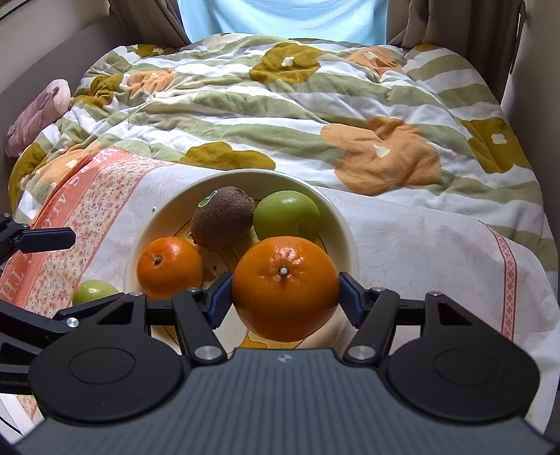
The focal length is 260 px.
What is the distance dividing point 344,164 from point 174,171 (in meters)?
0.336

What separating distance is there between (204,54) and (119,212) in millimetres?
1006

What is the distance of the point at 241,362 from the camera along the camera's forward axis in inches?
2.11

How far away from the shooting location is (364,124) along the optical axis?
1.954 feet

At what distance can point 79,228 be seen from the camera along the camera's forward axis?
280mm

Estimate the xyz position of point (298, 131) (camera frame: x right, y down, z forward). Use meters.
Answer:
(0.036, -0.190, 0.574)

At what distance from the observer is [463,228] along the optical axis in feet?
0.747

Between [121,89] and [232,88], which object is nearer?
[232,88]

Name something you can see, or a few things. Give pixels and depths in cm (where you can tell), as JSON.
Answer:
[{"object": "flowered quilt", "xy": [280, 105], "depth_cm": 66.0}, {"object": "pink soft toy", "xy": [35, 119]}]

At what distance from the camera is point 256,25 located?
1.135 meters

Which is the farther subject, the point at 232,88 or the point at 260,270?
the point at 232,88

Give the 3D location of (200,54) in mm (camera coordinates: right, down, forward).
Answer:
(-376, -731, 987)

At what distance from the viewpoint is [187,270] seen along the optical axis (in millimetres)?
187

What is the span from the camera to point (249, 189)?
9.95 inches

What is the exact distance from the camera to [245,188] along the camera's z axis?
0.253 m

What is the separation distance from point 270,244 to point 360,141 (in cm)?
49.0

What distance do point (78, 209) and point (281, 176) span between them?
31.2cm

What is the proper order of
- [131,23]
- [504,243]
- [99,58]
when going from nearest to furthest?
[504,243] < [99,58] < [131,23]
